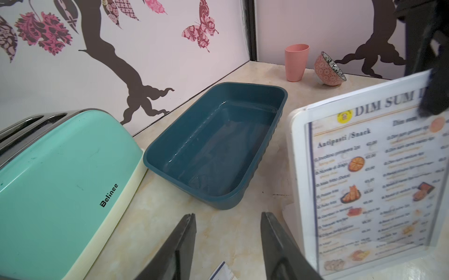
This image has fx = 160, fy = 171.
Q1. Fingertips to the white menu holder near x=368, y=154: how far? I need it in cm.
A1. about 13.7 cm

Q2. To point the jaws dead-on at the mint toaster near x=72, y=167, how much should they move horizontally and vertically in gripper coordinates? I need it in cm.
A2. left by 24.7 cm; down by 7.0 cm

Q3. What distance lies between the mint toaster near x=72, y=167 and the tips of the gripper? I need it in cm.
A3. about 29.2 cm

